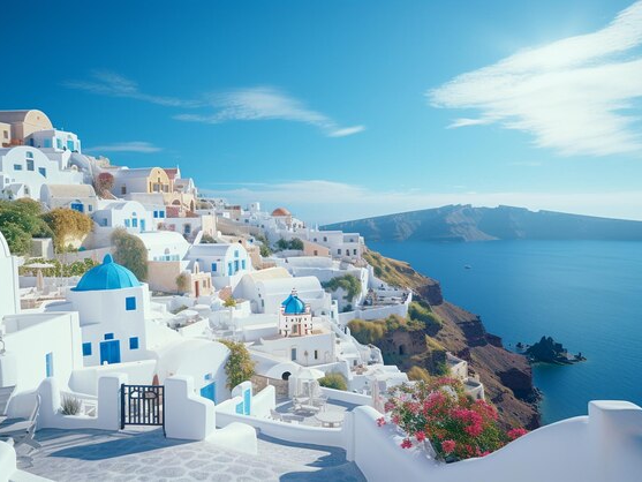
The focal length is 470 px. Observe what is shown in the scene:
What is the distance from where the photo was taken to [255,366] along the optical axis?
63.2 feet

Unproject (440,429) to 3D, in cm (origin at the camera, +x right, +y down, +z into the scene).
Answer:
(134, 211, 527)

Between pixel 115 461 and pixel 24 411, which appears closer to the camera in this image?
pixel 115 461

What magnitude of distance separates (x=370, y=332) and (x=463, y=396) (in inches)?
1104

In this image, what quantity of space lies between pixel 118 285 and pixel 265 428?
8.00 metres

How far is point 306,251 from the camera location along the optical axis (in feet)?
148

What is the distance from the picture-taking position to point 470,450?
5.04m

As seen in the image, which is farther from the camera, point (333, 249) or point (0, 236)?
point (333, 249)

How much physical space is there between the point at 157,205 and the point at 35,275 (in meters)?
16.3

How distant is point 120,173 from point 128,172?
70cm

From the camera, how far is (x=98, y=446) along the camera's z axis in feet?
22.5

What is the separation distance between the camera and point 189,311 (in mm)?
22242

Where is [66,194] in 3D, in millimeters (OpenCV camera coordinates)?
(-17860, -3267, 33012)

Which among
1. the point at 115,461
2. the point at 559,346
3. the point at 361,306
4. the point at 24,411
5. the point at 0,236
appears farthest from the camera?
the point at 559,346

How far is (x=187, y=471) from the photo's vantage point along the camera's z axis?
6083 mm

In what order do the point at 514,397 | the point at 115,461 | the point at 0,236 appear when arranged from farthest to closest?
the point at 514,397
the point at 0,236
the point at 115,461

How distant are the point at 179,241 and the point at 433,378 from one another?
27.0m

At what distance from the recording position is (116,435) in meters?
7.32

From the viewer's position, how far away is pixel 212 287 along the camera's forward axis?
2888 cm

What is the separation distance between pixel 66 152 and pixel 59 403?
121 feet

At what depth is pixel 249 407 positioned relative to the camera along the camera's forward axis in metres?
13.1

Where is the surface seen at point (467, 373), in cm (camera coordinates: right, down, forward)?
(1238, 1116, 3982)

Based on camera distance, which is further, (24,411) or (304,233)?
(304,233)
